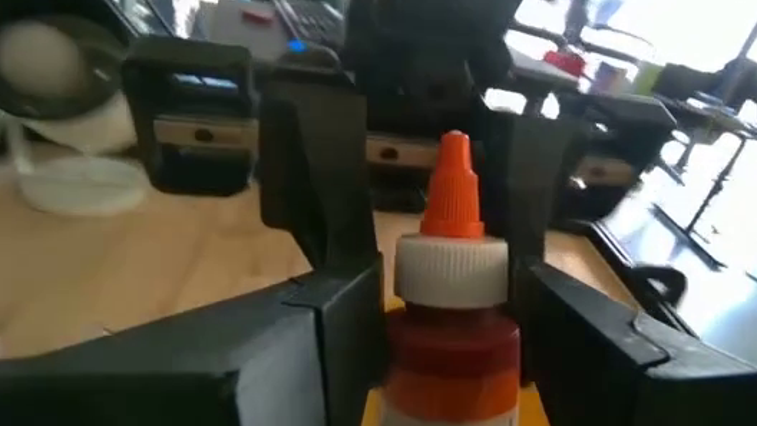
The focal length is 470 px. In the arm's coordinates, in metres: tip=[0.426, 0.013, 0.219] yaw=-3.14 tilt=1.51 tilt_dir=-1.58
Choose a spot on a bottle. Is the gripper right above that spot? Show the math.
Bottle: pixel (450, 393)
Going straight down, the gripper lands at: (456, 271)
Error right in the image: about 0.000 m
Error up in the image: about -0.025 m
Image right, in the arm's axes = (cos(yaw), sin(yaw)) = (cos(-3.14), sin(-3.14)) = (-1.000, -0.002)
Image up, in the arm's axes = (-sin(yaw), cos(yaw)) = (0.002, -1.000)
Move = error right * image right + error up * image up = 0.000 * (-1.000, -0.002) + (-0.025) * (0.002, -1.000) = (0.000, 0.025) m
New position = tip + move = (0.426, 0.013) + (0.000, 0.025) = (0.426, 0.038) m
Distance to move = sqrt(0.000^2 + 0.025^2) = 0.025 m
Lined up (within 0.02 m)? 0.025 >= 0.02, so no
